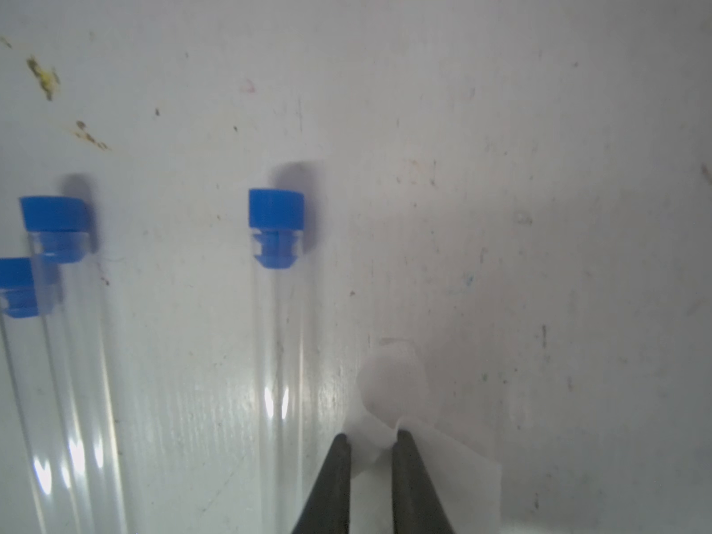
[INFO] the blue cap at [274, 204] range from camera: 8.4 cm
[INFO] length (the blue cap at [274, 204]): 1.5 cm
